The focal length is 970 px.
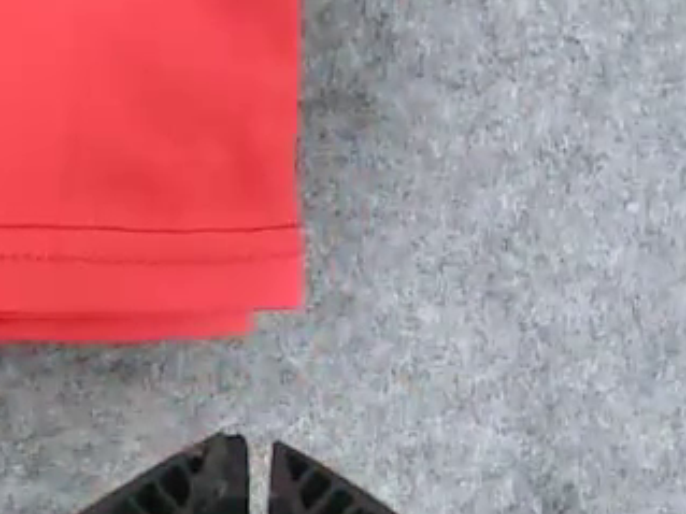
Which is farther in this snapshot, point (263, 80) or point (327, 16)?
point (327, 16)

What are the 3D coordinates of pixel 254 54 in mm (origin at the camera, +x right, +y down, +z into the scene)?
(-20, -45, 218)

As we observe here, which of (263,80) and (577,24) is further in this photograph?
(577,24)

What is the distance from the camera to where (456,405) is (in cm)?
27.3

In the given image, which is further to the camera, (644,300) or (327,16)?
(644,300)

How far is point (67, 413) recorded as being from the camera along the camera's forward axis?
0.227 meters

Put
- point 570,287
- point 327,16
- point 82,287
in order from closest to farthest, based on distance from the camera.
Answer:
point 82,287 < point 327,16 < point 570,287

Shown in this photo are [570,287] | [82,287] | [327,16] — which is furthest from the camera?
[570,287]

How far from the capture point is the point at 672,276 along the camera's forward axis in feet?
1.009

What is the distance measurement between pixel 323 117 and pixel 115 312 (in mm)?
87

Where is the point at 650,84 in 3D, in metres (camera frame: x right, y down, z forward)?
(0.095, -0.053, 0.305)

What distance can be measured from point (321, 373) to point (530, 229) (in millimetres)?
77

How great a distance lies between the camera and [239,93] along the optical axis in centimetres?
21.6

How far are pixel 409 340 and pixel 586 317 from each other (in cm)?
6.0

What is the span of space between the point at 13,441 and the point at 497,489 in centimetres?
13.6

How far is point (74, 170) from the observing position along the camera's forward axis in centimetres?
20.0

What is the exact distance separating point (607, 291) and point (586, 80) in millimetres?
64

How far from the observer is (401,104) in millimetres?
268

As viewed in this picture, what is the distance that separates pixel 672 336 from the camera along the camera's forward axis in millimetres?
307

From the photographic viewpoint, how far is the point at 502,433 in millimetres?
279

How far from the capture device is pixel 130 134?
20.5 centimetres

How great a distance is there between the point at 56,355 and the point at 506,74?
148 millimetres

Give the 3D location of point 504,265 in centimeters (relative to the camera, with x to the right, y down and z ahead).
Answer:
(4.7, 0.3, 28.1)
